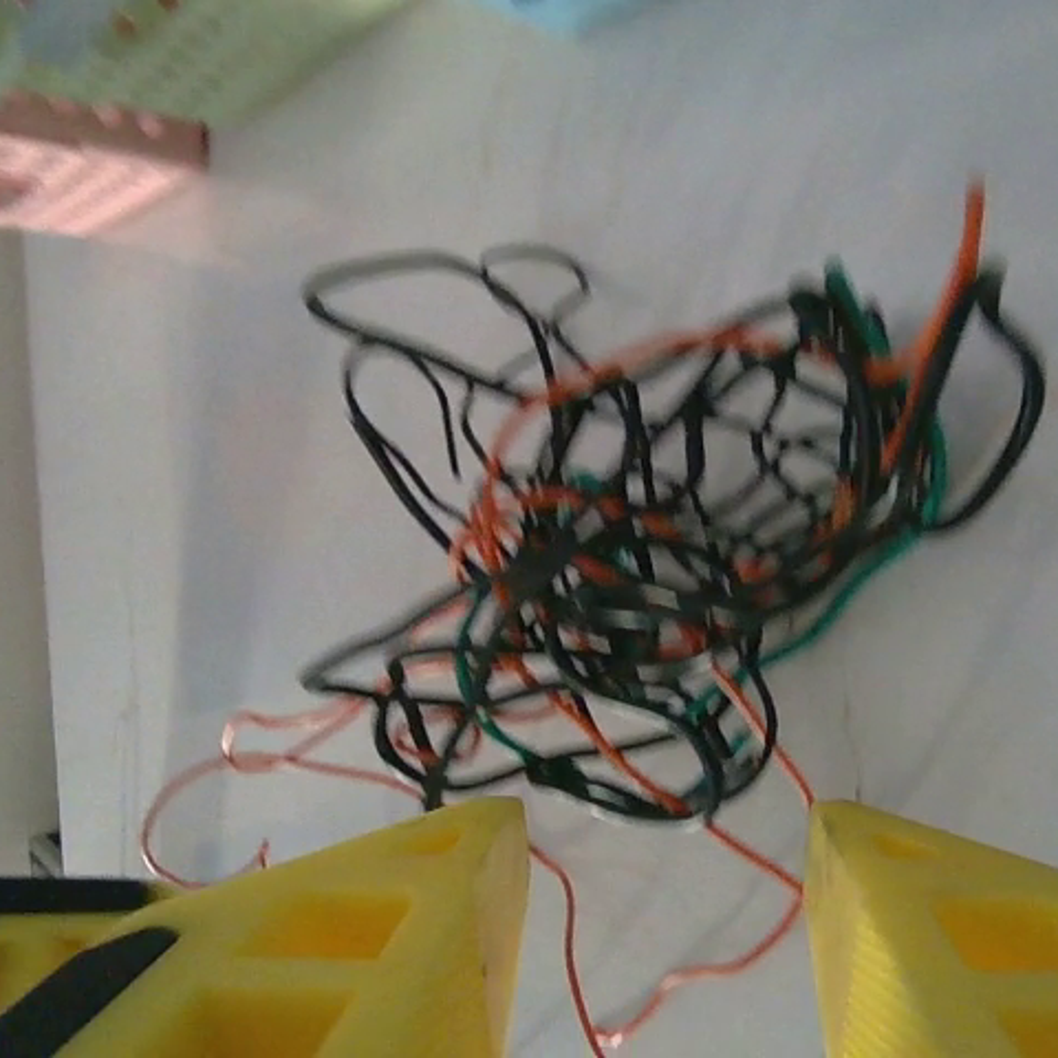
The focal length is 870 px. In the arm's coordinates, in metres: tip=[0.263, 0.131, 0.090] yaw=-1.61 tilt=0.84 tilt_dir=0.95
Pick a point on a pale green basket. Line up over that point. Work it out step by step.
Pale green basket: pixel (197, 60)
Spot straight below the gripper: (967, 709)
Error right in the image ≈ -0.244 m
Error up in the image ≈ 0.179 m
Image right, in the arm's axes = (cos(yaw), sin(yaw)) = (cos(-1.61), sin(-1.61)) = (-0.039, -0.999)
Image up, in the arm's axes = (-sin(yaw), cos(yaw)) = (0.999, -0.039)
Move = error right · image right + error up · image up = -0.244 · (-0.039, -0.999) + 0.179 · (0.999, -0.039) = (0.188, 0.237) m
New position = tip + move = (0.263, 0.131) + (0.188, 0.237) = (0.451, 0.368) m
Length of the move = √(0.188² + 0.237²) = 0.303 m
Lined up before moving (within 0.02 m)? 0.303 ≥ 0.02, so no
